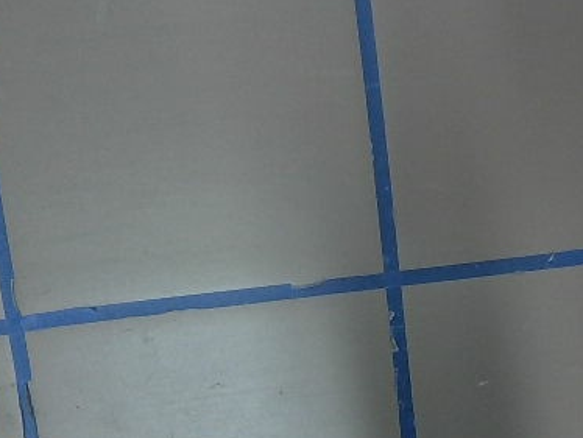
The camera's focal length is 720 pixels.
> What is the distance between the spot at column 0, row 33 and the spot at column 130, row 402, measured point to point? Report lengths in mm.
approx. 244mm
> Based on this photo, what's the distance between the spot at column 320, row 233 and the spot at column 468, row 412? Report lengths in mm.
approx. 152mm
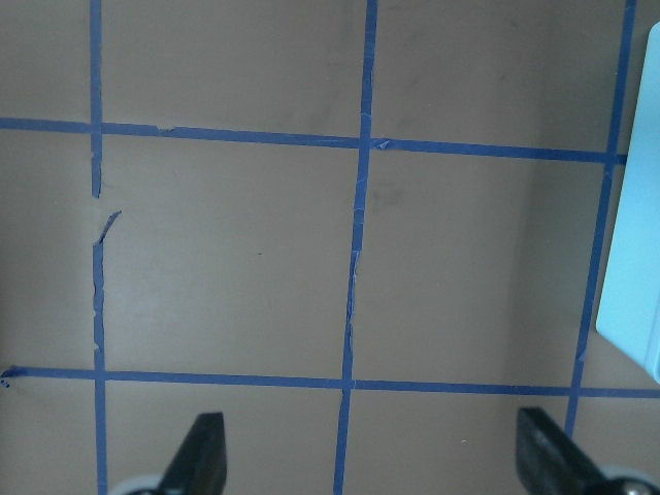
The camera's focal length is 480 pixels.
> What is the distance between the spot at column 84, row 18 and the spot at column 75, row 134, measured point to point? Report lengths in mm.
approx. 102mm
> Based on this photo, what's the distance between the spot at column 190, row 343 and the spot at column 194, row 89? Report lengths in mm.
approx. 245mm
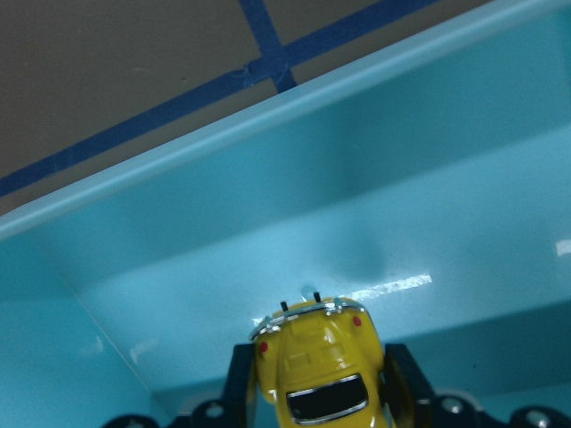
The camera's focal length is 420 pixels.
> What is the distance between the spot at column 7, row 91 and the spot at column 380, row 317, measured point to point? Report lengths in mm.
approx. 244mm
> Based on this photo, what's the distance between the spot at column 538, row 370 and the spot at column 167, row 354? Report lengths in mm.
approx. 239mm
